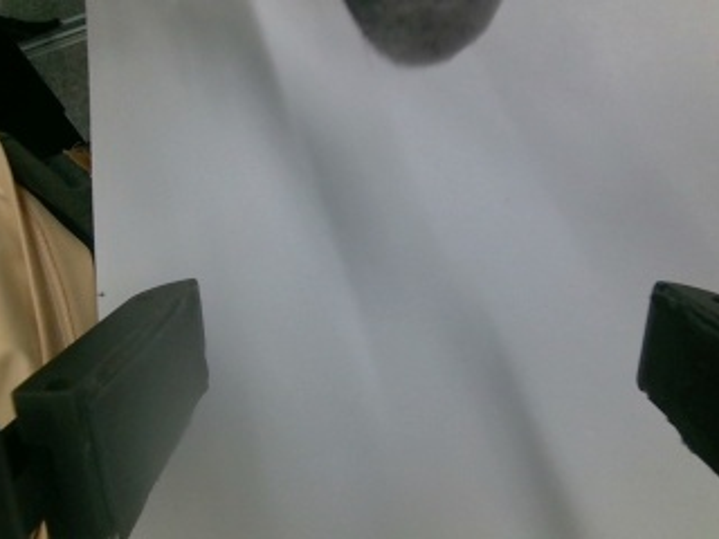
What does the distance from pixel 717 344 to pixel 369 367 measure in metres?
0.117

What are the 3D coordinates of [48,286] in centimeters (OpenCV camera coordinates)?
(-16.1, 0.9, 25.7)

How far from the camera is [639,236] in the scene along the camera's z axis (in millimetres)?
175

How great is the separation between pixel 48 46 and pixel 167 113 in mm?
1049

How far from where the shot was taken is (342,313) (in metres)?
0.184

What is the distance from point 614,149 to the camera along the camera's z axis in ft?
0.614

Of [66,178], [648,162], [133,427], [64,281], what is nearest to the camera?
[133,427]

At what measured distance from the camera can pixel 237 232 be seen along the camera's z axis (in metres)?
0.202

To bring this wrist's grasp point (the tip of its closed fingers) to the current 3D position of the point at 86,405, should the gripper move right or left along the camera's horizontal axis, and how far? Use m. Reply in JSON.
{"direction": "left", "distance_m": 0.045}

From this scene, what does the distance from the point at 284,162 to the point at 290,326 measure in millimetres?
72

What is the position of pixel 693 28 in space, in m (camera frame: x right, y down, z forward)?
(0.141, -0.102, 0.199)

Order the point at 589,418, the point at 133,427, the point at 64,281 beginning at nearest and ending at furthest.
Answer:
the point at 133,427, the point at 589,418, the point at 64,281

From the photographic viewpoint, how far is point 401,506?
159 millimetres

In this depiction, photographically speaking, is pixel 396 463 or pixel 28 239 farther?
pixel 28 239

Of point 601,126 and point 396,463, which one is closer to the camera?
point 396,463

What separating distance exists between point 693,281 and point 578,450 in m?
0.072

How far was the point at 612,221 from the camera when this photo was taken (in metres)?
0.178

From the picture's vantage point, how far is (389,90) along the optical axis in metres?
0.213

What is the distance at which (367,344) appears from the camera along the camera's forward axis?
7.02 inches

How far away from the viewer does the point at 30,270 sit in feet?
0.827

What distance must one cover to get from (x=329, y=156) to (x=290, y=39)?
69 mm

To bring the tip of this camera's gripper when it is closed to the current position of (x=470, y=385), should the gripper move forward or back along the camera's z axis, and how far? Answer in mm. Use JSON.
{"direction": "forward", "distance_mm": 56}

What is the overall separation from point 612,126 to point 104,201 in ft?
0.712

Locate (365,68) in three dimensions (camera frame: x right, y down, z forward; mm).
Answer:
(3, -91, 220)

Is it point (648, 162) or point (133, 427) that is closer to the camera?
point (133, 427)

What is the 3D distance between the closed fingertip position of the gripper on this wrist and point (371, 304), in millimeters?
72

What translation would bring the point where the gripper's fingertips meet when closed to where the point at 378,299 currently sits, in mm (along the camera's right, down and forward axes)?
(-6, 5, 71)
